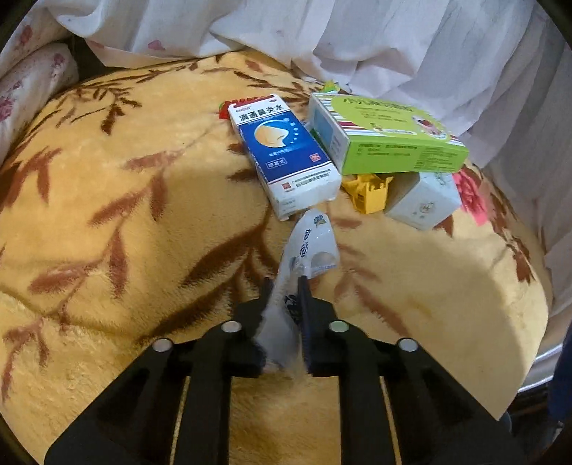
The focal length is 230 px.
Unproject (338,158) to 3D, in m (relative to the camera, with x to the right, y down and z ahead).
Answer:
(0.036, -0.051, 0.147)

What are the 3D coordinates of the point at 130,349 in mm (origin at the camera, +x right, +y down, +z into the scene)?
(-83, 63, 87)

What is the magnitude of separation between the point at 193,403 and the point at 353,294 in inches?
5.15

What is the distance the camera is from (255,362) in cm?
6.4

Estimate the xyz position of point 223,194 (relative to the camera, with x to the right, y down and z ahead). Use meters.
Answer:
(-0.047, -0.029, 0.165)

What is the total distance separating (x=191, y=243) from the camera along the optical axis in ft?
0.459

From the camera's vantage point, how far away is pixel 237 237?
15.2 centimetres

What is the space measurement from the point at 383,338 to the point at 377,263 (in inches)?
2.80

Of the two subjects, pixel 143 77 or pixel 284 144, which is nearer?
pixel 284 144

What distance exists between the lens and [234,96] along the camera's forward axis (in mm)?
265

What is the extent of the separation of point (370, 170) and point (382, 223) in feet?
0.243

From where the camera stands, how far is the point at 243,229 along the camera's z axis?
0.514 ft

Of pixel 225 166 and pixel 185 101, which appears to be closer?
pixel 225 166

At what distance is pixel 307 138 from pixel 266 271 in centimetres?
10.4

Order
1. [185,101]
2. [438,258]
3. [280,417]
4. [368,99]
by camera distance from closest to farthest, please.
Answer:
[280,417] → [368,99] → [438,258] → [185,101]

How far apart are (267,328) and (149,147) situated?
0.604 feet

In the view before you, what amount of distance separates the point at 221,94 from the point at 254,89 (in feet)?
0.190

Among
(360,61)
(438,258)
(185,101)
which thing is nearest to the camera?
(438,258)

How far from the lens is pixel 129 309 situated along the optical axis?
104 millimetres

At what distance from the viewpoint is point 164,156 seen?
0.166 meters

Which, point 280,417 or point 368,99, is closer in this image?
point 280,417

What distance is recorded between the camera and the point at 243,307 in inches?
3.66

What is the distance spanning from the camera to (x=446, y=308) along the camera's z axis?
0.486 ft
